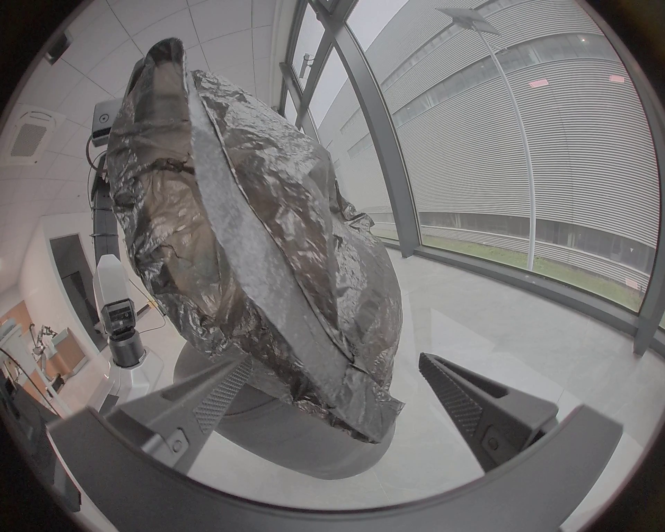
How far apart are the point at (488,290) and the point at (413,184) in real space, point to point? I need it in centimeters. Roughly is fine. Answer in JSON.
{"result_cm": 83}
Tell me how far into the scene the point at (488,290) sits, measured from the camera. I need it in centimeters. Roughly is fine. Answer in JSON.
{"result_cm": 69}
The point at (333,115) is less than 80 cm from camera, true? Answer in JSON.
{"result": false}
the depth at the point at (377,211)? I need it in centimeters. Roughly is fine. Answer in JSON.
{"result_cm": 158}
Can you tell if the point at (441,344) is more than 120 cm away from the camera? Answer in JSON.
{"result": false}
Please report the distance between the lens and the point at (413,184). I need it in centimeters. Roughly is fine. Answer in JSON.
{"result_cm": 111}
